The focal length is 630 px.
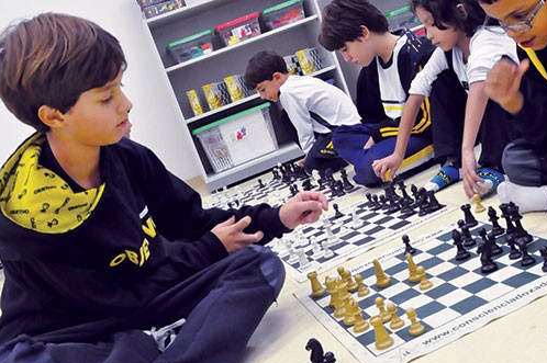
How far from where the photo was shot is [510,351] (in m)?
0.95

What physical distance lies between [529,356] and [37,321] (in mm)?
883

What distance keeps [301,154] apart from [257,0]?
1130 millimetres

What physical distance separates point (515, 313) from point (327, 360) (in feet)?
1.08

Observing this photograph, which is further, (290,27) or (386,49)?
(290,27)

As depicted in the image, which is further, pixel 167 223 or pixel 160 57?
pixel 160 57

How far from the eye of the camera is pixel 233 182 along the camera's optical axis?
3768 mm

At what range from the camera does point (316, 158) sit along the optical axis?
9.58 feet

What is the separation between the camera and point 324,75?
13.1ft

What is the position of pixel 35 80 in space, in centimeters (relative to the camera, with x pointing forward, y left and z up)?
(117, 43, 18)

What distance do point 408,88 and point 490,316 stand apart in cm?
136

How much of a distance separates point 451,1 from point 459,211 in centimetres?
62

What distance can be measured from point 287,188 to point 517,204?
4.96 feet

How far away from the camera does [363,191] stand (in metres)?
2.37

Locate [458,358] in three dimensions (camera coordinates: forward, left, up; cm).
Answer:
(98, -29, -28)

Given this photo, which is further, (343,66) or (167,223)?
(343,66)

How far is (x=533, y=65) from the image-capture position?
4.66 ft

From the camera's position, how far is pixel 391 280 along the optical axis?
137 cm

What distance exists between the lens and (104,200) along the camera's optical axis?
4.22 feet

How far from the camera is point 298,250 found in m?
1.74

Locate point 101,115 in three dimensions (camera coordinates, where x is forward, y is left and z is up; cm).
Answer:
(122, 33, 13)

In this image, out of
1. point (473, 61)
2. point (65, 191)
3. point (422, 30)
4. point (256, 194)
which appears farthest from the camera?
point (422, 30)

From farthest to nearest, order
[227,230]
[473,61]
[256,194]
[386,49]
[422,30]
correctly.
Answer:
[422,30], [256,194], [386,49], [473,61], [227,230]
